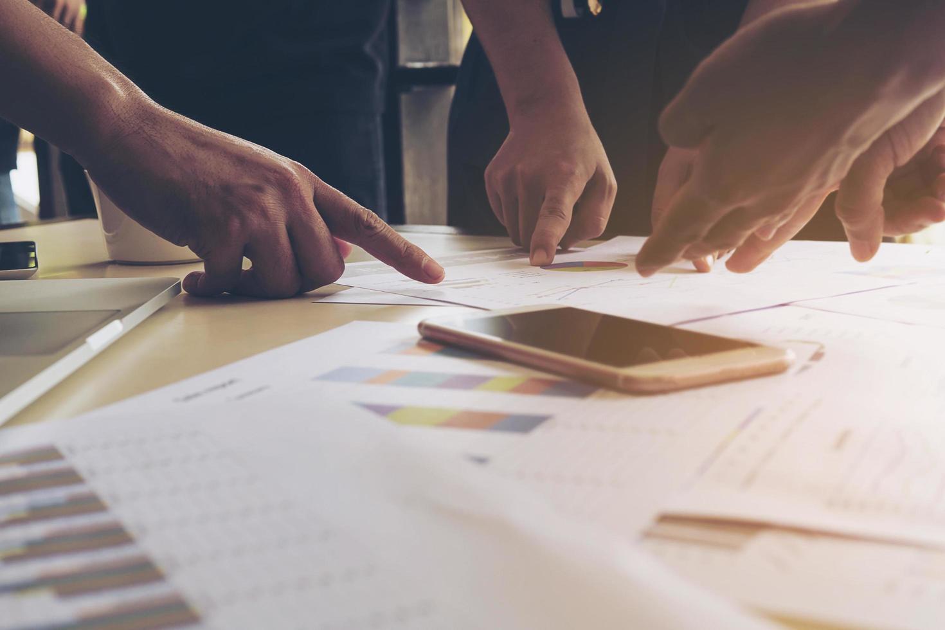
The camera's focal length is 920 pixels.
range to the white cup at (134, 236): 55.4 centimeters.
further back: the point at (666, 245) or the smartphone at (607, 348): The point at (666, 245).
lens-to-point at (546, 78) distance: 61.1 centimeters.
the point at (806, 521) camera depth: 22.1 centimeters.
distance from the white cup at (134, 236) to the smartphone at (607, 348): 35.5 centimeters.
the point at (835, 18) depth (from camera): 31.4 centimeters.
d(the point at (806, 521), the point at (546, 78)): 44.3 centimeters.
